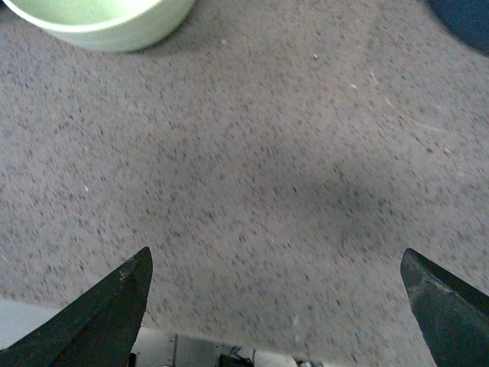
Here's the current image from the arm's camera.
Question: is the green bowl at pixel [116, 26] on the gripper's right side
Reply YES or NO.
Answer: NO

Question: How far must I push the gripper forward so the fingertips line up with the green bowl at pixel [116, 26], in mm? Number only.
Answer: 115

